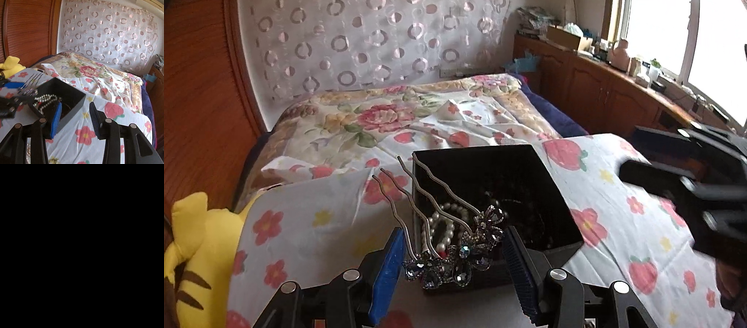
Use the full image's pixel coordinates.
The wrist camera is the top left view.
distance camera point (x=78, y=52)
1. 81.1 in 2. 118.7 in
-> 1
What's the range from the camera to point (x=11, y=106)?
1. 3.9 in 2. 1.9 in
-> 1
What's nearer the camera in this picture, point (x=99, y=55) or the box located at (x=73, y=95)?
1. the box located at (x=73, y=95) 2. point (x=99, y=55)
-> 1
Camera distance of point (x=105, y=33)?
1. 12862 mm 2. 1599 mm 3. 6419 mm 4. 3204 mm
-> 2
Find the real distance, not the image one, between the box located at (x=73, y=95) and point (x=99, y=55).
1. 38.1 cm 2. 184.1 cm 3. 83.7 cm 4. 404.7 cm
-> 2
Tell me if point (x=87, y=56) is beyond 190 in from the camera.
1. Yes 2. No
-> 2
